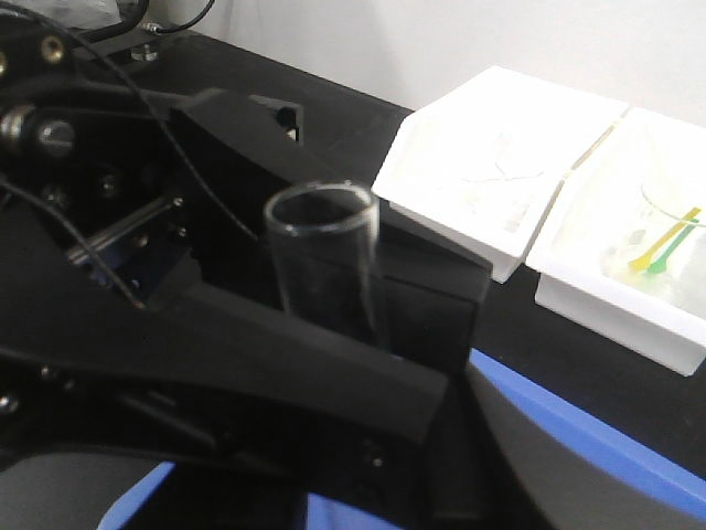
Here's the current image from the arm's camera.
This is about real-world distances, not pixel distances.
range the spot at [28, 98] to the spot at [4, 179] - 1.6 cm
camera-to-spot at [386, 393] distance - 7.9 cm
viewer distance to the spot at [28, 98] - 10.5 cm
distance camera to the spot at [252, 454] - 8.2 cm
depth at the spot at [4, 179] - 10.1 cm
depth to the spot at [111, 300] - 8.7 cm
point-to-point distance the spot at [111, 300]–the spot at [386, 393] - 4.5 cm
the spot at [532, 311] depth - 50.6 cm
